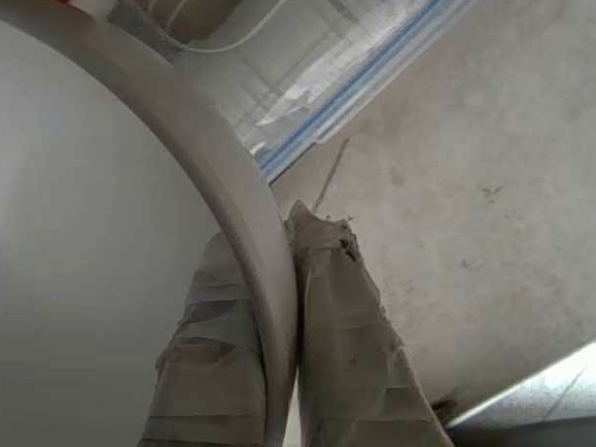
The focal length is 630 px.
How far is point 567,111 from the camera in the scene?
0.638 meters

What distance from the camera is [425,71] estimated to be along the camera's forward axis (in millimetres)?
662

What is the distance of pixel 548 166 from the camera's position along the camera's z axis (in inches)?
25.87

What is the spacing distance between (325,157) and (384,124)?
0.076m

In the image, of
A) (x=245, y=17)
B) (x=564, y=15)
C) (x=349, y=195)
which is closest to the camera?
(x=245, y=17)

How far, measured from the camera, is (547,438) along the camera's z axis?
64.8 centimetres

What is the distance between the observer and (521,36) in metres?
0.629

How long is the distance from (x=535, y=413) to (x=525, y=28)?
420 mm

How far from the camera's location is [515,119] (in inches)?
25.61

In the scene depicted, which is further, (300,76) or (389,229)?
(389,229)

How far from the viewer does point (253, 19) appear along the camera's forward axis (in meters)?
0.378

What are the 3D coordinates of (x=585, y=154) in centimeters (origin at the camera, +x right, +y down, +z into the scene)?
(27.4, -6.4, 64.6)

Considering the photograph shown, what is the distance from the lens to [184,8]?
0.383 m

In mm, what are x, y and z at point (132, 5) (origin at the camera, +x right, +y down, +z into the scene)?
(-103, -134, 389)

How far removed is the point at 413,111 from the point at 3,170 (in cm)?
55.5

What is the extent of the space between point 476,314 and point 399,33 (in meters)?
0.441

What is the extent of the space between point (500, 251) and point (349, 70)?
38.3 cm

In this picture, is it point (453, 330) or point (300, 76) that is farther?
point (453, 330)

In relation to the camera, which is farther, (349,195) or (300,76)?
(349,195)

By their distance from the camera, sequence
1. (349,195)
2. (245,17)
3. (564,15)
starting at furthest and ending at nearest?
(349,195), (564,15), (245,17)

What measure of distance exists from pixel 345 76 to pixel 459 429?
53.9 cm

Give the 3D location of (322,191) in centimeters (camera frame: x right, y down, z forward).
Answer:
(2.5, -3.3, 71.7)

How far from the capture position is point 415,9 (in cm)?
35.6
